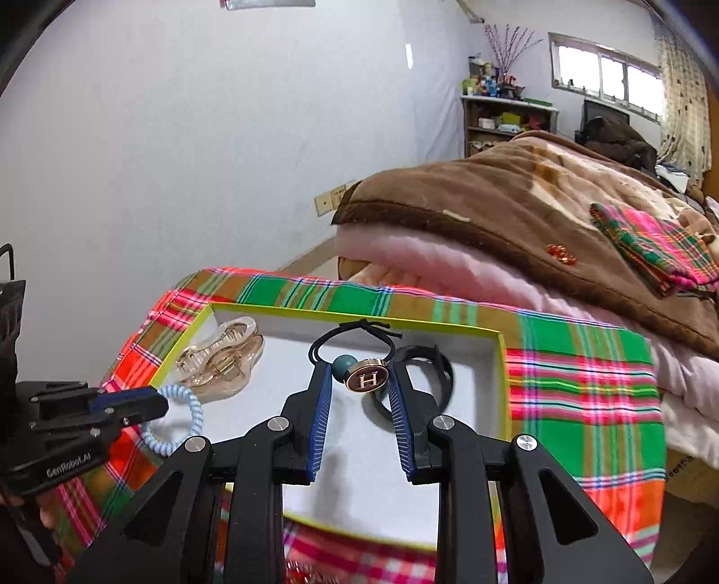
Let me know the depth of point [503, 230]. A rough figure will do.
Depth: 35 cm.

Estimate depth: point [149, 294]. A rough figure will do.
73 cm, roughly.

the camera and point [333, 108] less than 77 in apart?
Yes

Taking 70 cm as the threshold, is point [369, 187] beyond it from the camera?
No

